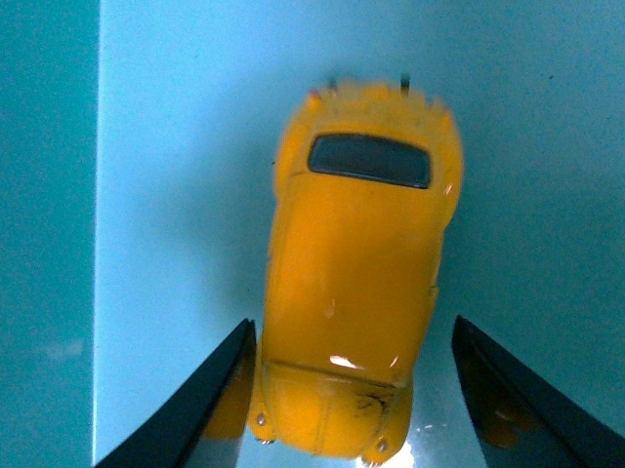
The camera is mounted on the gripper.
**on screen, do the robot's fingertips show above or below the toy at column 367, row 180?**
Below

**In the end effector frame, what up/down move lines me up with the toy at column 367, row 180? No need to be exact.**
Up: 4 centimetres

